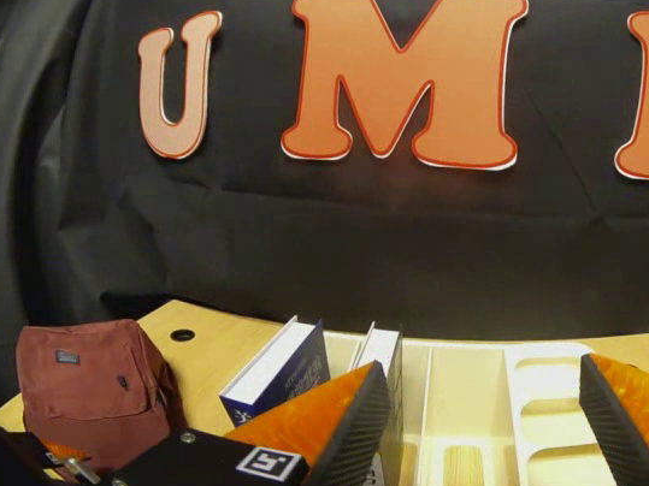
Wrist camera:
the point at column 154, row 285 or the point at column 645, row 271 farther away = point at column 154, row 285
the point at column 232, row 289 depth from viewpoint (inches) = 31.0
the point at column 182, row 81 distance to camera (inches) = 25.0
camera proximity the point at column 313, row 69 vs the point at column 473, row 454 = point at column 473, row 454
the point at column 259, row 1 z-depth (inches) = 20.6
